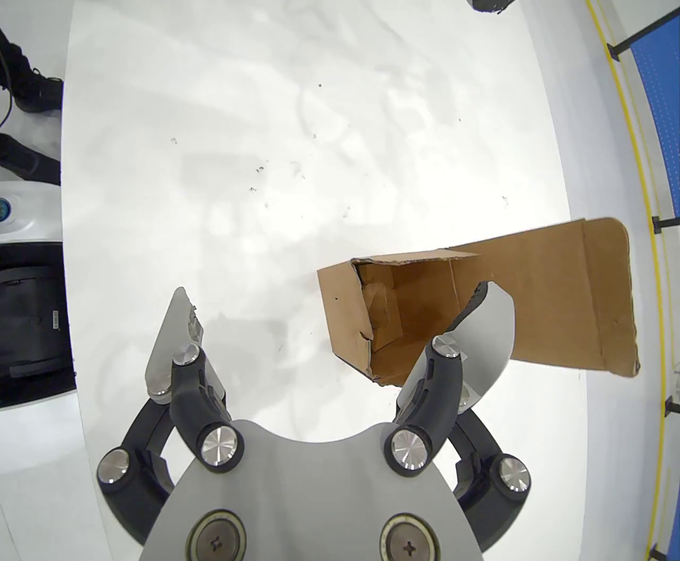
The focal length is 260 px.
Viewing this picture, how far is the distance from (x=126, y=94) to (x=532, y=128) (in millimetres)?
487

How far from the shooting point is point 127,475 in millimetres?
62

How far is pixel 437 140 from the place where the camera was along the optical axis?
0.289 metres

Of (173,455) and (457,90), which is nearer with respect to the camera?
(173,455)

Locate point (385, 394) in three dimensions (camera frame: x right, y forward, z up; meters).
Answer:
(0.064, 0.255, -0.123)

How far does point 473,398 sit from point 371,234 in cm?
20.0

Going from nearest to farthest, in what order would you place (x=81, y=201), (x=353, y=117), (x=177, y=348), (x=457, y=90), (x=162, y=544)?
(x=162, y=544), (x=177, y=348), (x=81, y=201), (x=353, y=117), (x=457, y=90)

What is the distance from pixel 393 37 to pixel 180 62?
0.237 metres

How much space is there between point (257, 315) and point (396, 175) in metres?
0.204

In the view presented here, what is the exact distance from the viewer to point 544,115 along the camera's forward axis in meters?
0.343

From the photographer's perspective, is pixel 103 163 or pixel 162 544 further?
pixel 103 163

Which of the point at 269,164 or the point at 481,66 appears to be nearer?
the point at 269,164

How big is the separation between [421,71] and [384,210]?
18.6cm

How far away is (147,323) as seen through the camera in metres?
0.205

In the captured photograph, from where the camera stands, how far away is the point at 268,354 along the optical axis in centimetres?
22.8

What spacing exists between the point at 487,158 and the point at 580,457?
457 mm

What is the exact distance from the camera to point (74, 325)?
0.191 m

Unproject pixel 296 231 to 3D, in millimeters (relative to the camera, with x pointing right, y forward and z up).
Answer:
(-26, 240, 39)

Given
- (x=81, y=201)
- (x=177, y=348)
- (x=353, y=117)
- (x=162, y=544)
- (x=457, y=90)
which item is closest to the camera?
(x=162, y=544)

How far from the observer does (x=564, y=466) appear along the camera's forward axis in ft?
1.051

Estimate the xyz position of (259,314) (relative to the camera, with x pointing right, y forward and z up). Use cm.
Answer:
(-5.7, 22.8, -3.7)

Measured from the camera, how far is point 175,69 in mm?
219

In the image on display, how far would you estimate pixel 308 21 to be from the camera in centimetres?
25.5
